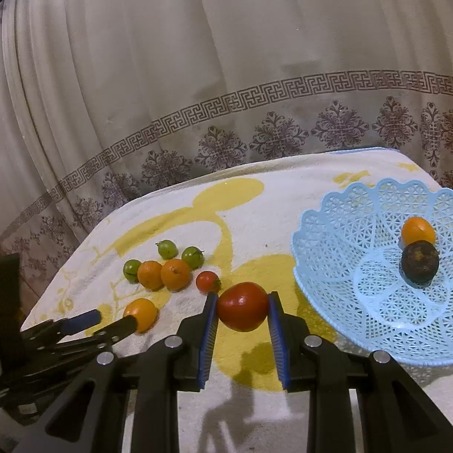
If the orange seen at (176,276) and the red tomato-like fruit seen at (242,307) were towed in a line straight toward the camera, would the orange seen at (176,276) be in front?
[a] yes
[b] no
[b] no
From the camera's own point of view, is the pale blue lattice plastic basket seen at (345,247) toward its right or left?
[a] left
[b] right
[b] right
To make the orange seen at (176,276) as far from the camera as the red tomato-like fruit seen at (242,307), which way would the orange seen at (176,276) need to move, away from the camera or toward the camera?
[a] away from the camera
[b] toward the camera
[b] toward the camera
